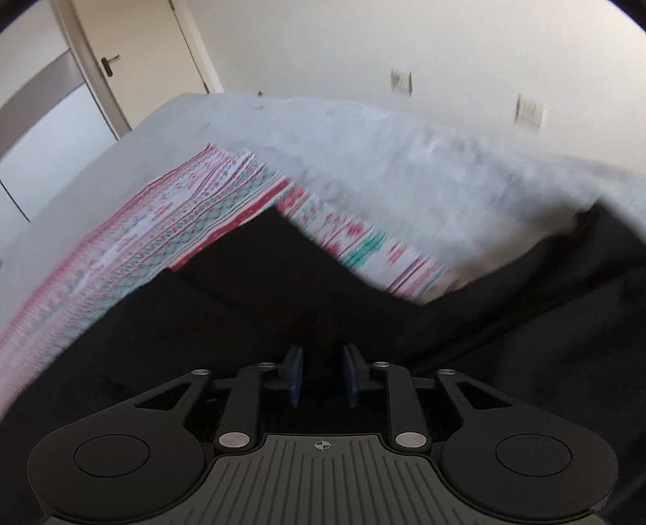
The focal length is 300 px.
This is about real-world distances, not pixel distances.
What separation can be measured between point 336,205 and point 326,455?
243mm

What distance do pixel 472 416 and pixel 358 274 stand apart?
158 millimetres

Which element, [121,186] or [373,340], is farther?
[121,186]

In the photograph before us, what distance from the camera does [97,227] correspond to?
0.466m

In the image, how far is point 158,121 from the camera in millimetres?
875

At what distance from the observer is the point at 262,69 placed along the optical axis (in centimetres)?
142.4

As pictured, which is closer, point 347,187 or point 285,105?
point 347,187

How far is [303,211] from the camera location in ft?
0.917

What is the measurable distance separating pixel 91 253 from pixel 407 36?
105.6 cm

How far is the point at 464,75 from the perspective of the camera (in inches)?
27.17

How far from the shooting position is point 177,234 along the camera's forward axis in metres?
0.339

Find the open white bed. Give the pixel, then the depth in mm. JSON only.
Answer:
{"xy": [384, 154], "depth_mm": 297}

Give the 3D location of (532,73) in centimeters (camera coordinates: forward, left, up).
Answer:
(51.8, -55.6, 56.2)

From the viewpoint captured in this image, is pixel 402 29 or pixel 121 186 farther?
pixel 402 29

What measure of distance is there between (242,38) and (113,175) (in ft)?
4.244

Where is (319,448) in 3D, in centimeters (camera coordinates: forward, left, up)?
(5.5, 0.2, -3.5)

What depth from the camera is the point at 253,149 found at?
1.333ft

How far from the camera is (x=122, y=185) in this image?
1.849 feet
